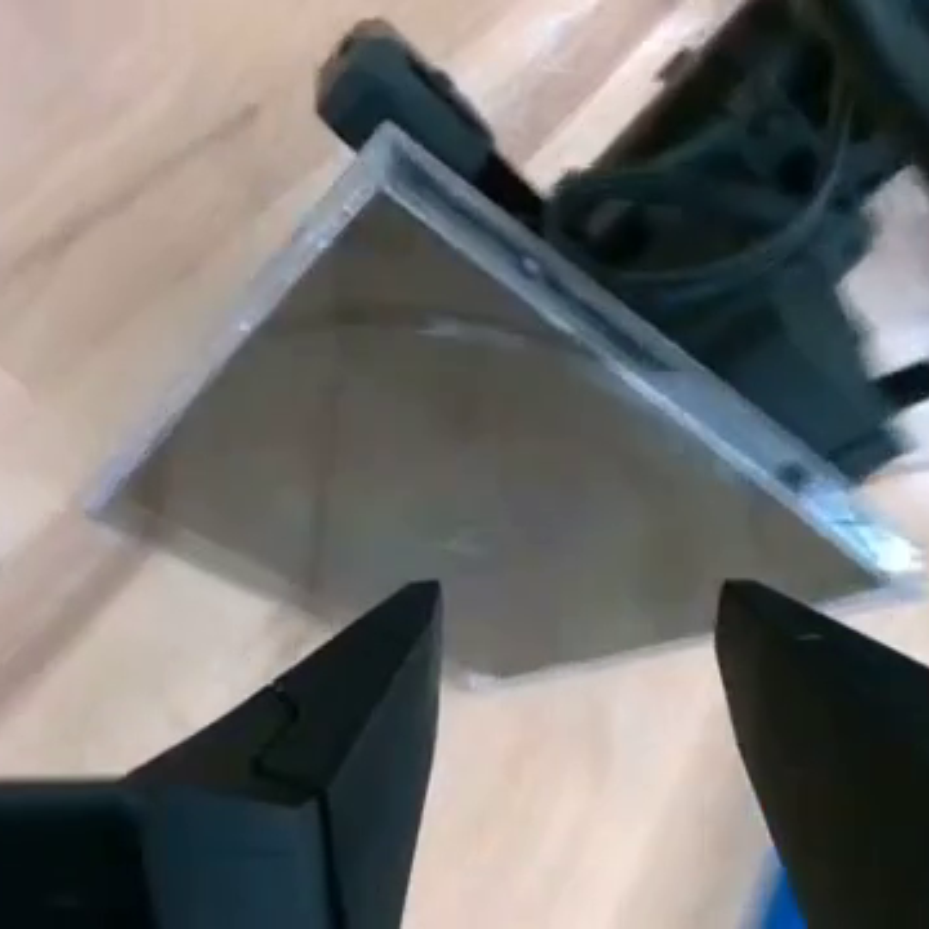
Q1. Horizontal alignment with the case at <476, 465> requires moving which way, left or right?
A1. My answer: left.

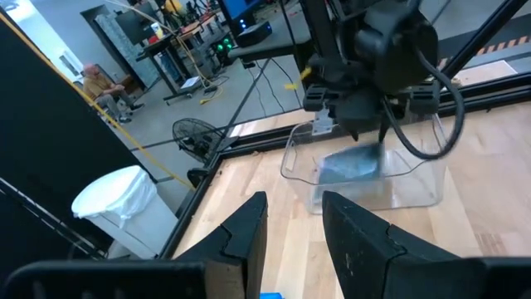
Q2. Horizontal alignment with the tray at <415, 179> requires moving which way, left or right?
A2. My answer: right.

